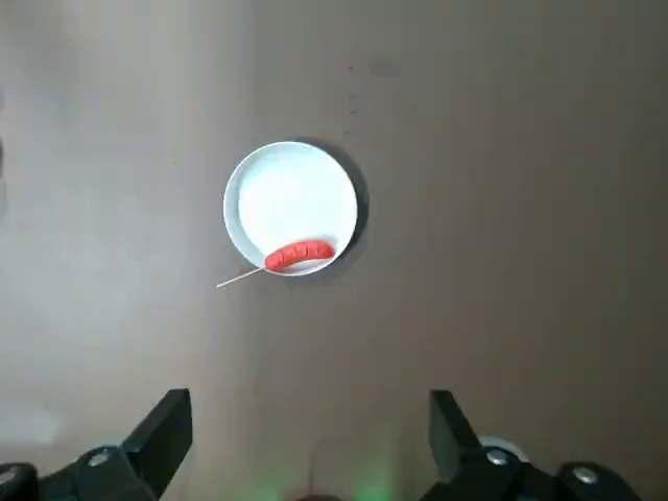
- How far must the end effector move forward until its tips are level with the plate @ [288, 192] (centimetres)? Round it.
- 42 cm.
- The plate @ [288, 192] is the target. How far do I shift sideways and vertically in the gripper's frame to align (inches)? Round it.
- Left: 2 in / up: 4 in.
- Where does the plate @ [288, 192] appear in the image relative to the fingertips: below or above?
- Above.
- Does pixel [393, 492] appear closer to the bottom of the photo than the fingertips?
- Yes.
